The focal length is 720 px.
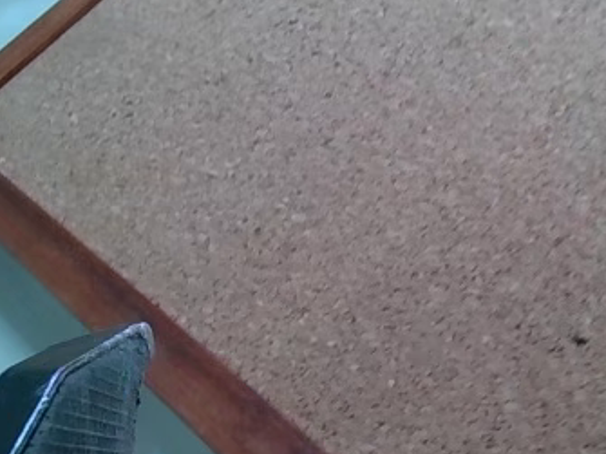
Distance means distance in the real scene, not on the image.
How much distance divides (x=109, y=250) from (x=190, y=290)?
35mm

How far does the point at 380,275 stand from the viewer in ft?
0.603

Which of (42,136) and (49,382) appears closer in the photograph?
(49,382)

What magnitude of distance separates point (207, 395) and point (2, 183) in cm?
11.7

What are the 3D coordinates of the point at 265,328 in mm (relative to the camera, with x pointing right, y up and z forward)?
(-10, -26, 184)

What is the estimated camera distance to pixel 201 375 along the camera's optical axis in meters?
0.175

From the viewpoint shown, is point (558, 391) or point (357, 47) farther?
point (357, 47)

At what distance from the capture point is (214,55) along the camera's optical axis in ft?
0.847

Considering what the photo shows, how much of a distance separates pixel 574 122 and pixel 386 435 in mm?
99

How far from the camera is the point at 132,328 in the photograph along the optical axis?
0.099 metres

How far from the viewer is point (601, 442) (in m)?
0.137

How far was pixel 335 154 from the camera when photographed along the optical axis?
21.5 centimetres

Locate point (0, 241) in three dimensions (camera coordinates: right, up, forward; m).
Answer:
(-0.094, -0.005, 0.227)

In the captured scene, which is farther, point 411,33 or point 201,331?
point 411,33

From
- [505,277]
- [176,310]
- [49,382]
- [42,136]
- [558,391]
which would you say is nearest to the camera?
[49,382]

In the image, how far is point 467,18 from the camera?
228 mm

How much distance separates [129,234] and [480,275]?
10.7cm

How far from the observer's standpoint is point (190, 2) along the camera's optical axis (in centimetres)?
28.1

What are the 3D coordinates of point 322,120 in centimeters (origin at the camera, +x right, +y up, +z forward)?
(0.7, 3.3, 22.4)

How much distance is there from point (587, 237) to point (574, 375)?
0.036 m

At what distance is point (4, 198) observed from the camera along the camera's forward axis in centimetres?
23.7

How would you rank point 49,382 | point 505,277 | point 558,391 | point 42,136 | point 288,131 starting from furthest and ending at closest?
point 42,136 → point 288,131 → point 505,277 → point 558,391 → point 49,382
